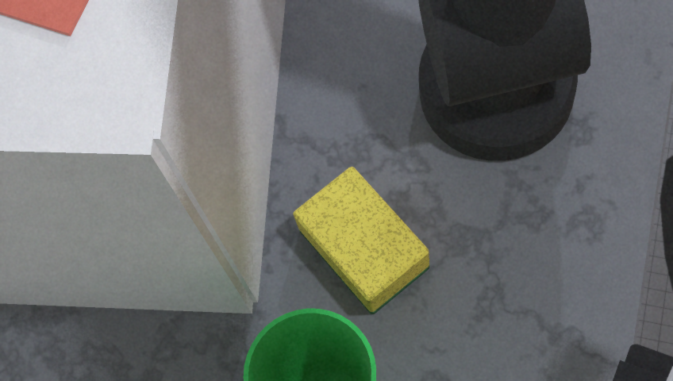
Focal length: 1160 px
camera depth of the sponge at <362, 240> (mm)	803
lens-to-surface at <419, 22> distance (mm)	905
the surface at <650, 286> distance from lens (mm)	1766
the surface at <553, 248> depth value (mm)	831
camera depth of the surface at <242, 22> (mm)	750
